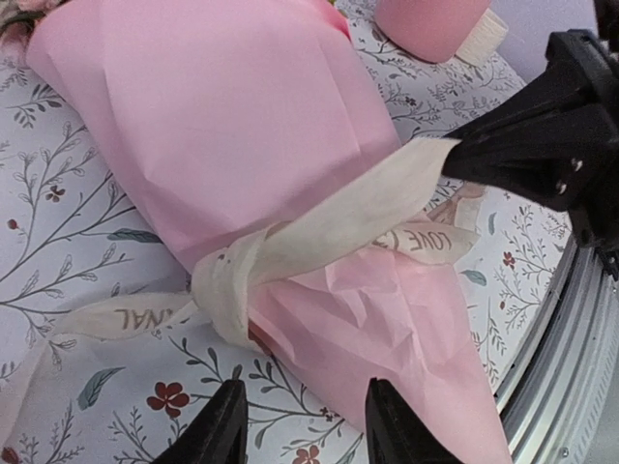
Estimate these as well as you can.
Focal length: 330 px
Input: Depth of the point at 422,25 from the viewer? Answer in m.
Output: 0.321 m
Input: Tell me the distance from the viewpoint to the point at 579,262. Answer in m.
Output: 0.326 m
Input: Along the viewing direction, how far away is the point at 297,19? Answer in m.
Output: 0.156 m
